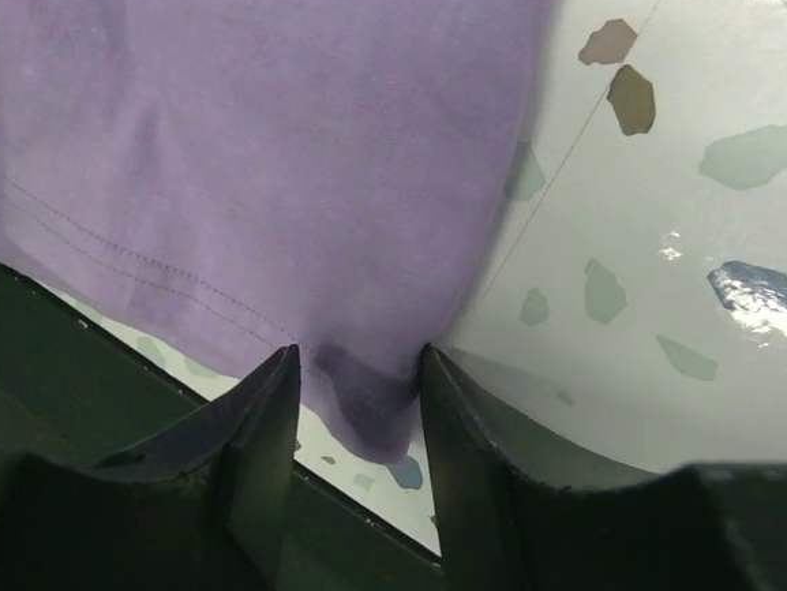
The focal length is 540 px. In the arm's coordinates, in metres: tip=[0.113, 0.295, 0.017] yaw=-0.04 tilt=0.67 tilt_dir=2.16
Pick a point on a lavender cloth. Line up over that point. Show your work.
Lavender cloth: at (251, 154)
Going straight down, the gripper lands at: (363, 356)
Gap right in the image ~ -0.034 m
Gap up in the image ~ 0.055 m
Image right, in the arm's axes = (cos(yaw), sin(yaw)) = (cos(-0.04), sin(-0.04)) = (0.999, -0.040)
Image up, in the arm's axes = (-sin(yaw), cos(yaw)) = (0.040, 0.999)
Move = gap right * image right + gap up * image up = -0.034 * (0.999, -0.040) + 0.055 * (0.040, 0.999) = (-0.032, 0.056) m
Goal = tip + move = (0.113, 0.295) + (-0.032, 0.056) = (0.081, 0.351) m
Length of the move = sqrt((-0.032)**2 + 0.056**2) = 0.064 m
Already lined up (within 0.02 m)? 0.064 >= 0.02, so no
